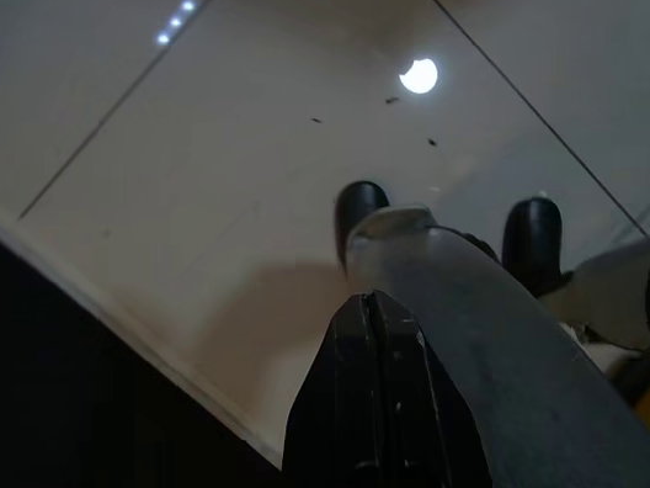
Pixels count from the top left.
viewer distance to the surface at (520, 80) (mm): 603
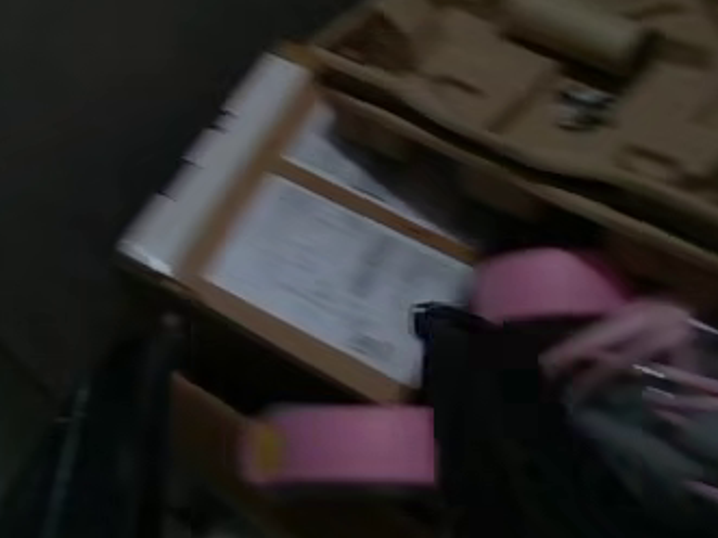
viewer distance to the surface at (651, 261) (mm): 398
